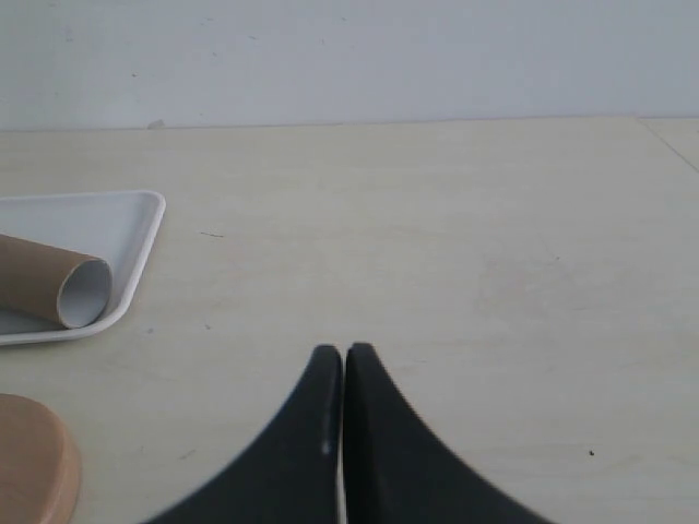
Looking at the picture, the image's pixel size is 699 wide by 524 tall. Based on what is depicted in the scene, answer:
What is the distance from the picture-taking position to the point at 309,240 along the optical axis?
0.47 m

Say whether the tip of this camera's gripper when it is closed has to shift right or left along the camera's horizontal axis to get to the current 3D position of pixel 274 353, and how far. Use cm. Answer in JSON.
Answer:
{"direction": "left", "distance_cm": 4.8}

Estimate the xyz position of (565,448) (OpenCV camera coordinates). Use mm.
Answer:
(119, 114, 297)

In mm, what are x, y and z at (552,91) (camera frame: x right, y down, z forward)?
(244, -178, 648)

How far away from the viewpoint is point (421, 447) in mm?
77

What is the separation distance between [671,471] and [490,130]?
0.44m

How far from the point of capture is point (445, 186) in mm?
537

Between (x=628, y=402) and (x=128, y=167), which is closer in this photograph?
(x=628, y=402)

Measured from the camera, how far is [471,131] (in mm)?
644

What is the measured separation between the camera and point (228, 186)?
549 mm

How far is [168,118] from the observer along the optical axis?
663 millimetres

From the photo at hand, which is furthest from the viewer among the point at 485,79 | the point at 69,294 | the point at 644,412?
the point at 485,79

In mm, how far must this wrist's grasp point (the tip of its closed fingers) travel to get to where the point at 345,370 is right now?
17

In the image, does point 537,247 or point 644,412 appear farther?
point 537,247

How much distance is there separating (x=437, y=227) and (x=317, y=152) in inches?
7.68

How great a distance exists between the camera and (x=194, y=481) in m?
0.29

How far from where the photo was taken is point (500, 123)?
2.163 feet

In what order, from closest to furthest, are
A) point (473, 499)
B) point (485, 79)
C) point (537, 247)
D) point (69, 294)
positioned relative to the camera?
point (473, 499) → point (69, 294) → point (537, 247) → point (485, 79)

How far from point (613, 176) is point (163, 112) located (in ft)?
1.68

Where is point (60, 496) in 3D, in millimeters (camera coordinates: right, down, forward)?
(-144, 129, 272)

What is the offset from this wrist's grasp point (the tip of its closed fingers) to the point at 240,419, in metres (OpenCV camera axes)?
(-0.062, 0.074, 0.197)

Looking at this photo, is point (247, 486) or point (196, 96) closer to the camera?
point (247, 486)

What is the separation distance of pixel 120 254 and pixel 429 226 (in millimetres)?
265

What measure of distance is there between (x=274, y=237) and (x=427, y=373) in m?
0.20

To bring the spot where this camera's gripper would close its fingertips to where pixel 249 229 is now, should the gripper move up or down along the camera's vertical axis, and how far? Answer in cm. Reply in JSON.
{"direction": "up", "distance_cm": 4.1}

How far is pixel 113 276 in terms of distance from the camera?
42.9cm

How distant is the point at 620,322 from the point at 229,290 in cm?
28.2
